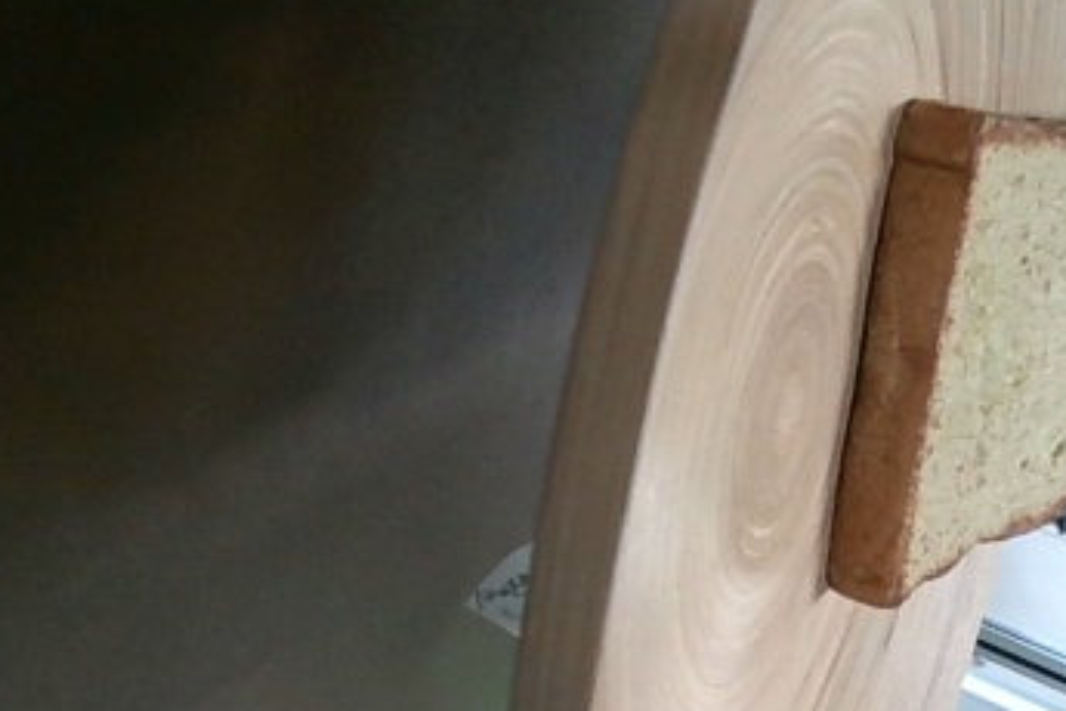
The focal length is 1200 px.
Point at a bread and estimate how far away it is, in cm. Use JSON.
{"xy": [1027, 230], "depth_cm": 21.9}
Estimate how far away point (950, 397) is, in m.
0.219
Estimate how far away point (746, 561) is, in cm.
19.3
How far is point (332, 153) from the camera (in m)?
0.180
